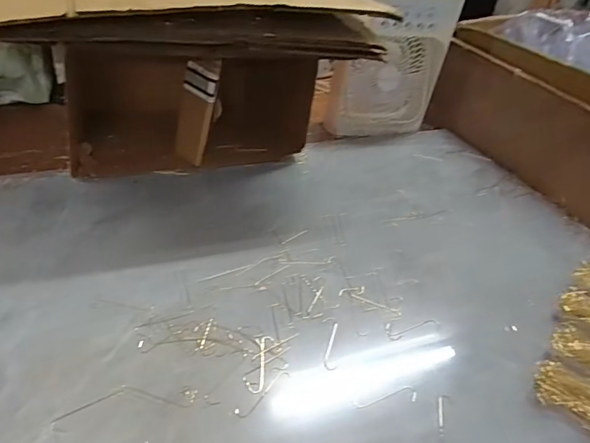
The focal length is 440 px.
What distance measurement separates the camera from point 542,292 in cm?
56.7

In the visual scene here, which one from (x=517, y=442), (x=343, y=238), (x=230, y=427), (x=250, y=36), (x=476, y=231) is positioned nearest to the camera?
(x=230, y=427)

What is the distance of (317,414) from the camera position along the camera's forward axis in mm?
393

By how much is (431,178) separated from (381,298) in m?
0.321

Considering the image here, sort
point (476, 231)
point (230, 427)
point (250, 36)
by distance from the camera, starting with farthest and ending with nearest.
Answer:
point (476, 231), point (250, 36), point (230, 427)

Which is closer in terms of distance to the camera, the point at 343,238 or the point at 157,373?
the point at 157,373

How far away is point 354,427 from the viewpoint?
0.390 m

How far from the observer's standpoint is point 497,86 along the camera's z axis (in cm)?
85.7

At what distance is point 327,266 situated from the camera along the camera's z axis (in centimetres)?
54.7

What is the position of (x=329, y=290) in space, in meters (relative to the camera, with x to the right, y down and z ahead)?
(0.039, 0.080, 0.516)

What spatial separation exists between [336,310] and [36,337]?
0.307 m

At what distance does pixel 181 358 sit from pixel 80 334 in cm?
10.2

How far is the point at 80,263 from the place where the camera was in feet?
1.599

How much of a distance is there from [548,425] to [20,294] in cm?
52.9

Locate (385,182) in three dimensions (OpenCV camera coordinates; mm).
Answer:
(145, -63, 744)

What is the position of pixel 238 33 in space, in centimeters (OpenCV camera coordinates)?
(-6.1, -20.1, 48.0)

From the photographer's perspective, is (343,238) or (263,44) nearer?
(263,44)

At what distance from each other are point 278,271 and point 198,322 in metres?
0.122

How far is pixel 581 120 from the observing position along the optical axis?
0.726 meters

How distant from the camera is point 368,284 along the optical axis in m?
0.528

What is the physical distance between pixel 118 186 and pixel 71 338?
26.6 cm

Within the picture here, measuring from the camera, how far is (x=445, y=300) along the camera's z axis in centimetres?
53.9

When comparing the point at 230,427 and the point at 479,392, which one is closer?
the point at 230,427
